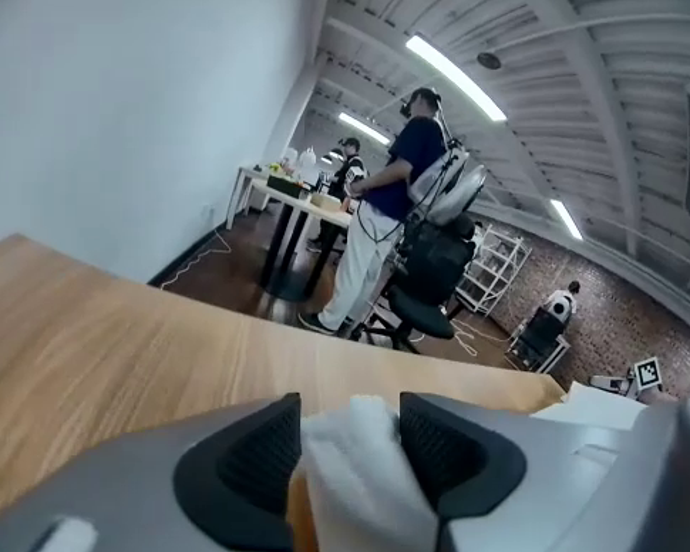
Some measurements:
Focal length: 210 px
Input: Distance of point x=467, y=346 from the lens (cm)?
Output: 245.3 cm
Input: From the camera's point of view, how much farther is point x=160, y=205 than point x=192, y=345 (cm)?
Output: 74.4 cm
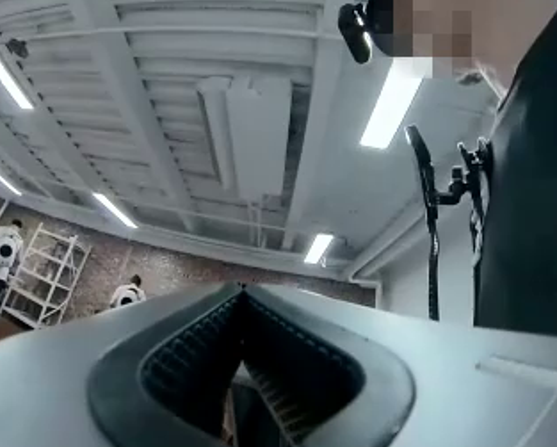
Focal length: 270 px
Input: Distance of point x=443, y=123 from the lens (cm)?
Output: 216.0 cm
Input: From the camera's point of view, how much farther is point x=269, y=136 than point x=379, y=70 (cm)?
Output: 38.1 cm
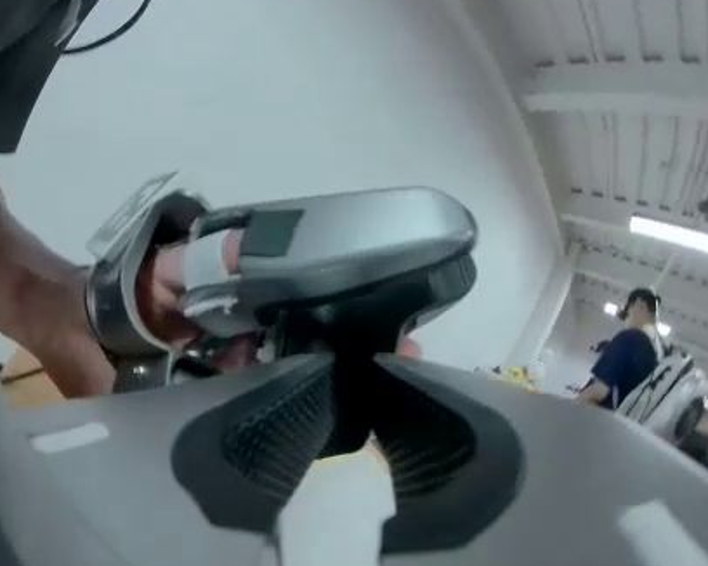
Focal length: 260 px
Input: Distance of point x=521, y=73 from the lens (cm)?
Output: 124.3 cm
Input: From the camera's point of view, how much farther is point x=445, y=84 than point x=406, y=51 (cm)?
Output: 19.3 cm
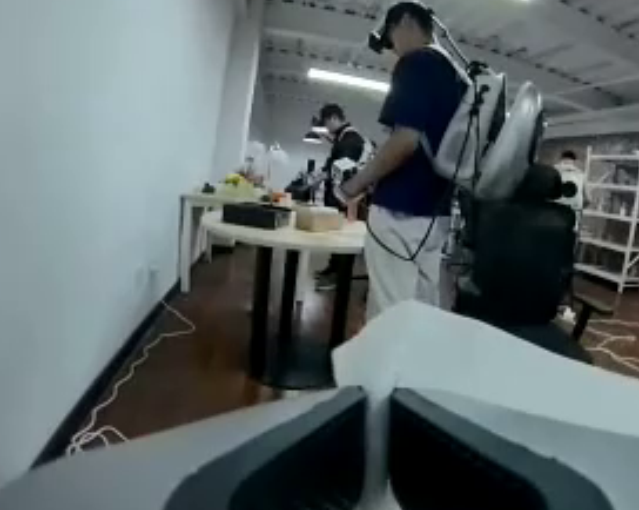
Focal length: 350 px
Input: Distance of point x=163, y=151 from the lens (cm)?
Output: 197.9 cm
Input: From the camera's point of view, how much farther is point x=583, y=259 than point x=76, y=210 (cm)?
Output: 340.1 cm
